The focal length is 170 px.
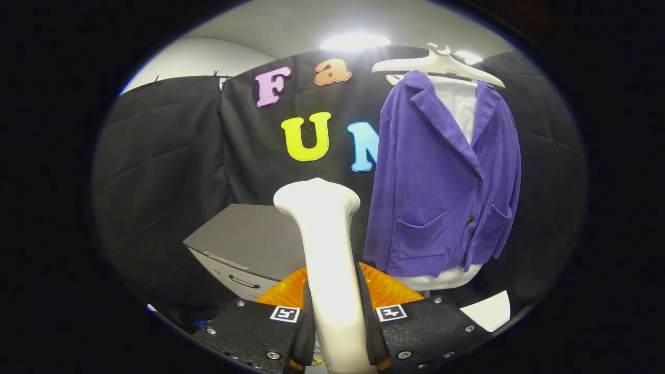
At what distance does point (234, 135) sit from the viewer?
897 millimetres

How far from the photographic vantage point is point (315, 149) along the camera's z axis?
0.93 meters

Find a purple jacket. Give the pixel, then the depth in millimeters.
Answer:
(441, 181), 321 millimeters

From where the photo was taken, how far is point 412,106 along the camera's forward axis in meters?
0.28

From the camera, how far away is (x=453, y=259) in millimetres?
344

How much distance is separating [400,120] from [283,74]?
96.5 centimetres

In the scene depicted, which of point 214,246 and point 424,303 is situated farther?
point 214,246

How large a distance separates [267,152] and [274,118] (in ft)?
0.82

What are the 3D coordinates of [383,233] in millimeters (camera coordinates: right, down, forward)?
(122, 120, 426)

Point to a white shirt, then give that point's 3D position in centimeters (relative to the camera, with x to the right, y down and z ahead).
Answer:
(460, 107), at (27.3, -22.1, 25.5)

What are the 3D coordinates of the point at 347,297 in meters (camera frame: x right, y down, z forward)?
(0.006, 0.075, 0.088)

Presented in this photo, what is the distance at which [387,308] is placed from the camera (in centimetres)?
6.5

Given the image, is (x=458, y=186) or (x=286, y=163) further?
(x=286, y=163)

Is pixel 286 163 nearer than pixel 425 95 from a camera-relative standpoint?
No

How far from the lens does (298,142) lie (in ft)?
3.03

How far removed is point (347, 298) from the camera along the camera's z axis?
87 mm

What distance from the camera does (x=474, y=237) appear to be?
306mm

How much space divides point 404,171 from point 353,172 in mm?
610

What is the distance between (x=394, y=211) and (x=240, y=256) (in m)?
0.39

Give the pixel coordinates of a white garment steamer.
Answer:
(329,244)
